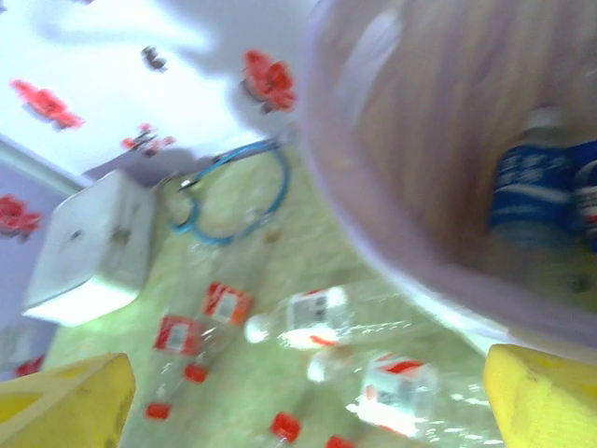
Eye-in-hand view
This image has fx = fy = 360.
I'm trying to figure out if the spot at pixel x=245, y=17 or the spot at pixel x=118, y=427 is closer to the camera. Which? Measured from the camera, the closer of the spot at pixel x=245, y=17 and the spot at pixel x=118, y=427 is the spot at pixel x=118, y=427.
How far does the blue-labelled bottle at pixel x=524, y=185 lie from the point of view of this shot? The camera depth at the blue-labelled bottle at pixel x=524, y=185 is 0.277 m.
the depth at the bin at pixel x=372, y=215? From where the picture was taken, the bin at pixel x=372, y=215 is about 0.129 m away.
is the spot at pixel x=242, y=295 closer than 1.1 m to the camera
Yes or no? yes
